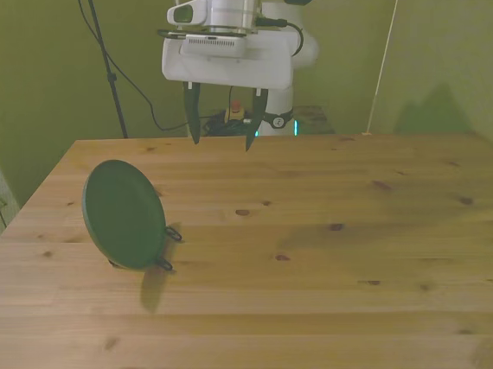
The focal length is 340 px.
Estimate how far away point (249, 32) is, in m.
0.47
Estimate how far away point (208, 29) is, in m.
0.48
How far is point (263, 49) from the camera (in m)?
0.47
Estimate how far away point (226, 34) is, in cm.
47.6
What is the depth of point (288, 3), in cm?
53.2
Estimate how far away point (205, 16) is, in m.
0.46
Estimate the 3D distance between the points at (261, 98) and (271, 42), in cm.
8.0
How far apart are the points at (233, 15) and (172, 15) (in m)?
0.09
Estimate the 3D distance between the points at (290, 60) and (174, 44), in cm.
17.3
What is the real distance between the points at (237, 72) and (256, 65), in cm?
2.9
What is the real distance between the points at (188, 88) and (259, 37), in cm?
13.3
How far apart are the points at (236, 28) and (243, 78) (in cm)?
6.7
